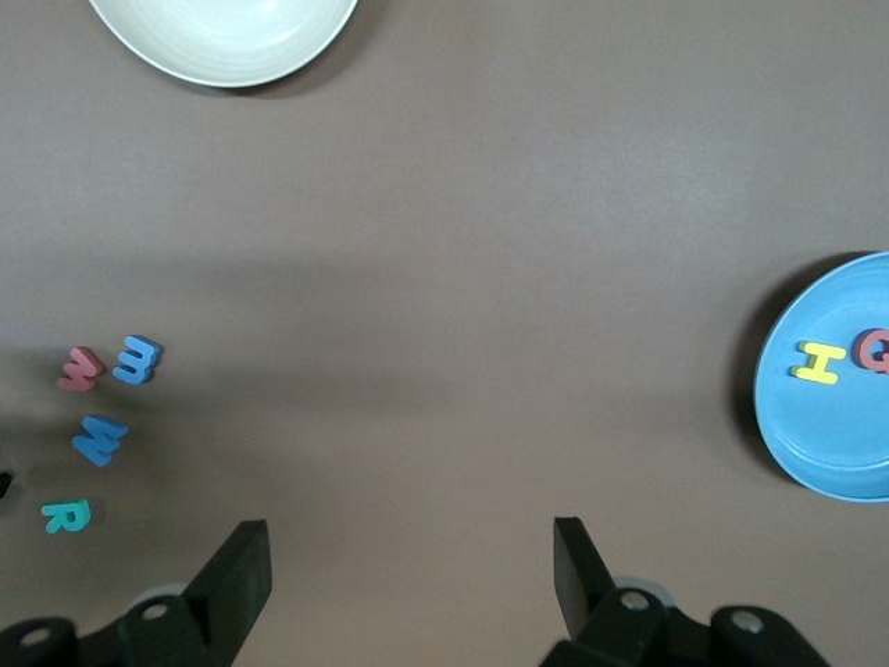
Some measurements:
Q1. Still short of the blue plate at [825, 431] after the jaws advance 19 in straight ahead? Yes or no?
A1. no

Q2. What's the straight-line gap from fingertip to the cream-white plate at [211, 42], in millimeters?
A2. The cream-white plate at [211, 42] is 372 mm away.

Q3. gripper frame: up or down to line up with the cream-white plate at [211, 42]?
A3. It's up in the gripper's frame.

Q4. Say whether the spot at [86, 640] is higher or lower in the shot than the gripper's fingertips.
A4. The spot at [86, 640] is lower in the shot.

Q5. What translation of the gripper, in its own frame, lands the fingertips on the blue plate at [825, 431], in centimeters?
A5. Shift 31.6 cm right, 4.7 cm down and 25.6 cm forward.

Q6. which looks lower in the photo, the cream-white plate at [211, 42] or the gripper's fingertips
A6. In the photo, the gripper's fingertips appear lower than the cream-white plate at [211, 42].

